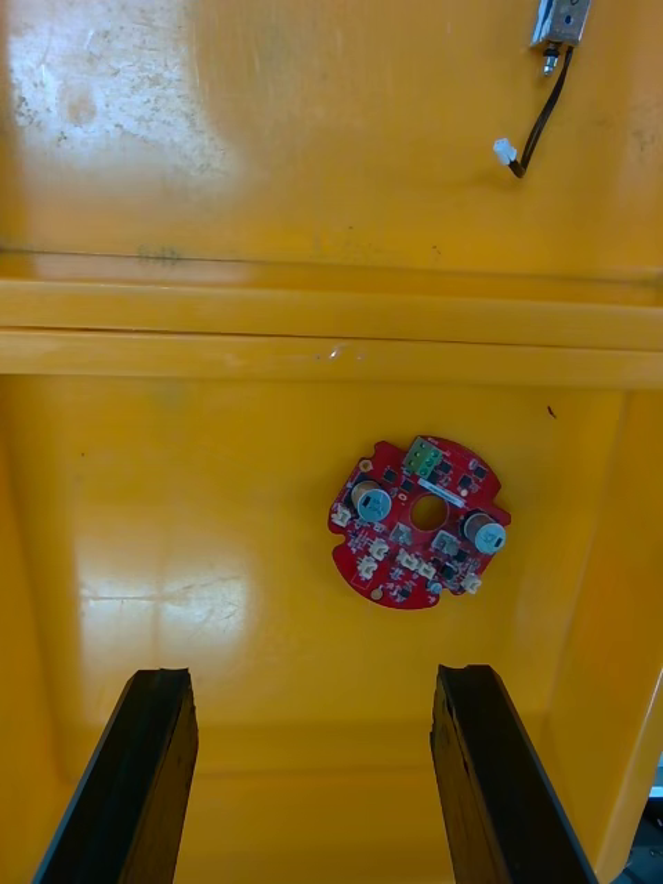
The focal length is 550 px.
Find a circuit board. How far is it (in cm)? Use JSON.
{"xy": [380, 547], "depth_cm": 27.0}
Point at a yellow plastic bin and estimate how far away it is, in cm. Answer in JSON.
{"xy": [176, 456], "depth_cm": 26.0}
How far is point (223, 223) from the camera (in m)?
0.228
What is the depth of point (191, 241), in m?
0.229
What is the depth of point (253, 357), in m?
0.183
